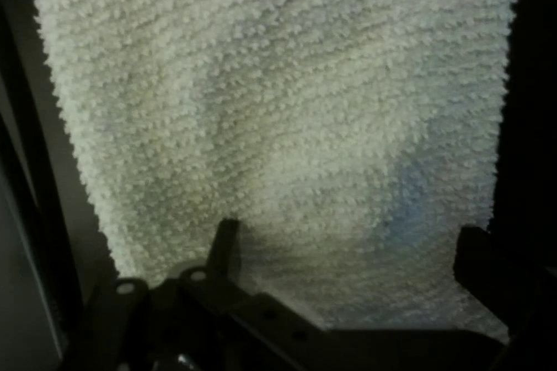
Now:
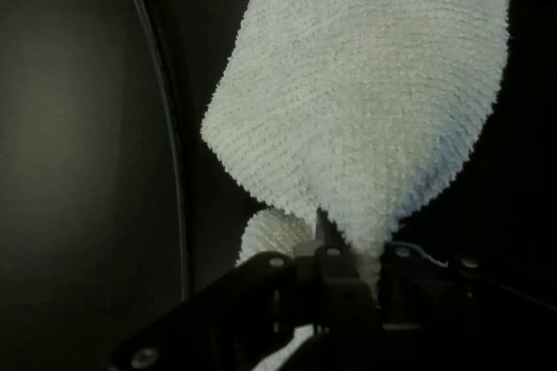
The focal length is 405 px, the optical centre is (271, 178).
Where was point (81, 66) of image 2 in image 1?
out of view
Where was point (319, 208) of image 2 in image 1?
moved
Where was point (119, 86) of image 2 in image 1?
out of view
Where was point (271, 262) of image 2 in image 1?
on the gripper
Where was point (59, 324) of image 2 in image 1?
out of view
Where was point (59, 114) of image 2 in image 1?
out of view
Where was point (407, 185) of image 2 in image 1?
moved
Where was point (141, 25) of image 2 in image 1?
out of view
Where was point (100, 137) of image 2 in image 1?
out of view
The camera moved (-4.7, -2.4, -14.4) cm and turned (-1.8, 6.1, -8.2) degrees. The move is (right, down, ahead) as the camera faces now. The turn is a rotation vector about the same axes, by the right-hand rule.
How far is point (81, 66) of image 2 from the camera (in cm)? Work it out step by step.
Match in image 1: out of view, so can't triangulate
Estimated depth ≈ 26.9 cm
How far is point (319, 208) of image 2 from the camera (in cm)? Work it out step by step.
Match in image 1: it moved, so can't triangulate
Estimated depth ≈ 15.2 cm
